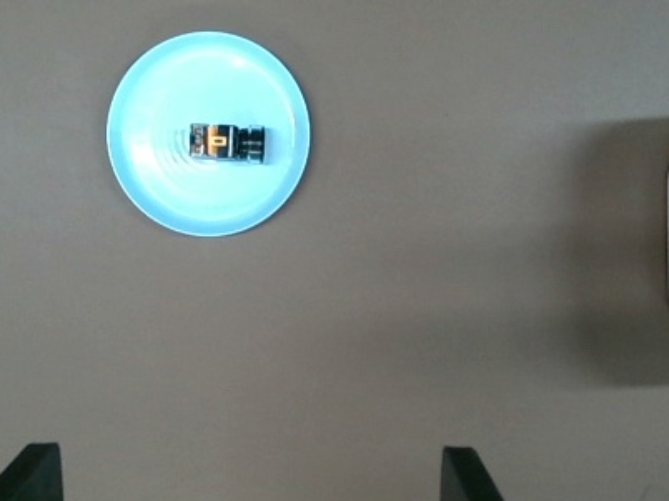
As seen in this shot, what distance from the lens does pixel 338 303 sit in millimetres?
619

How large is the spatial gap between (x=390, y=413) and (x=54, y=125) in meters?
0.421

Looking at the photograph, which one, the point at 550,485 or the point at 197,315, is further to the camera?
the point at 550,485

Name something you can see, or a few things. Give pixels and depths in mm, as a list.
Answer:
- plate [153, 173]: 590 mm

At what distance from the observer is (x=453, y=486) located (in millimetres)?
141

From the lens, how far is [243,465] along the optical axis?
2.053 ft

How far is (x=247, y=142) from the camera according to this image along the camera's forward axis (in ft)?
1.876

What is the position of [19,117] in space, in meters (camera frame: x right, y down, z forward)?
(-0.296, -0.125, 0.583)

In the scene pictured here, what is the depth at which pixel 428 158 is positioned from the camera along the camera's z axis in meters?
0.614

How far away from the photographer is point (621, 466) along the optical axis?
65.3 cm

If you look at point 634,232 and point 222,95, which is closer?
point 222,95

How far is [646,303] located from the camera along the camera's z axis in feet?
2.102

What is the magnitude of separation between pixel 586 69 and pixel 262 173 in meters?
0.321

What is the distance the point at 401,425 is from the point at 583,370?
18.4cm

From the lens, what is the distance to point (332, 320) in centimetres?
62.0

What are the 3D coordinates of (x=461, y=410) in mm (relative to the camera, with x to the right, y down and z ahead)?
(122, 154, 637)

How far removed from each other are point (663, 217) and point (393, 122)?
274 mm
